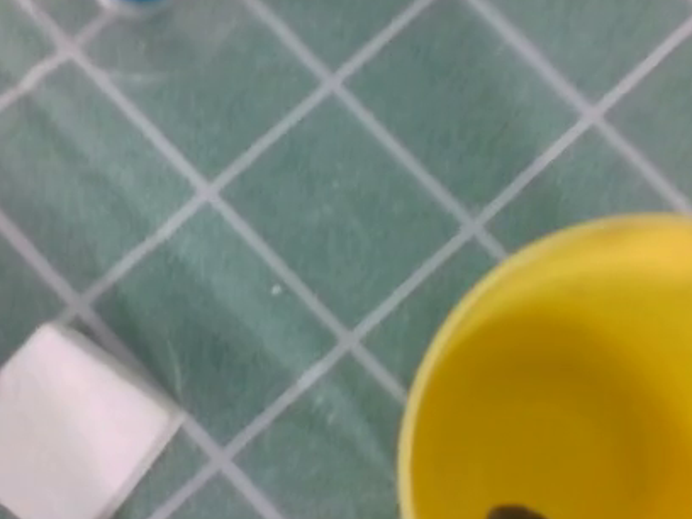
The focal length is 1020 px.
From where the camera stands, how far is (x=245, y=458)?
0.262 meters

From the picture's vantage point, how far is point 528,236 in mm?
278

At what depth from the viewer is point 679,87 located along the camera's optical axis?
0.946ft

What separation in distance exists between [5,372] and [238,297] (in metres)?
0.066

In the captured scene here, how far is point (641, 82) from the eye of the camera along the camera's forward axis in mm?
288

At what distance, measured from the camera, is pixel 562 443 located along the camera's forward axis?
0.254m

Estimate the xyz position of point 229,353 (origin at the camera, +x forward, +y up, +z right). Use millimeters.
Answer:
(266, -25, -30)

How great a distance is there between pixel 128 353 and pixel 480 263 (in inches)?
3.79

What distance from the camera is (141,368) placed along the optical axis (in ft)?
0.864

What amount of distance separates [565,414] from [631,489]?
2.3 centimetres

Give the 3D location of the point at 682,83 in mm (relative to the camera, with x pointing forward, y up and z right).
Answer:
(289, 48, 93)

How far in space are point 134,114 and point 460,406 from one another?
4.56 inches

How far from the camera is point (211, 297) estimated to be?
26.8 cm

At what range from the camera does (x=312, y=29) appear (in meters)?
0.284
